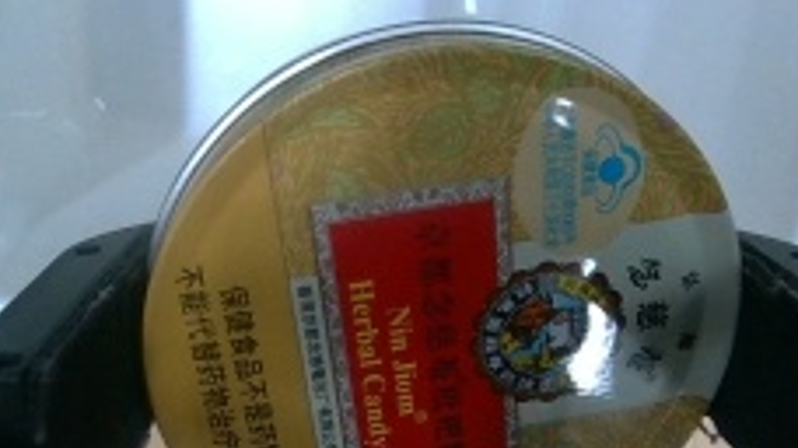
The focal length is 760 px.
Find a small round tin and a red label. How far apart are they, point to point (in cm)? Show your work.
Small round tin: pixel (442, 299), depth: about 7.2 cm
Red label: pixel (414, 253), depth: about 7.0 cm
Gap across the image: about 0.5 cm
Depth gap = 7.2 - 7.0 = 0.2 cm
Total distance = sqrt(gap across the image^2 + depth gap^2) = sqrt(0.5^2 + 0.2^2) = 0.5 cm
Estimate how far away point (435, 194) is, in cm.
6.8
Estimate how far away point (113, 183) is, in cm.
24.9
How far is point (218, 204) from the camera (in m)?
0.067
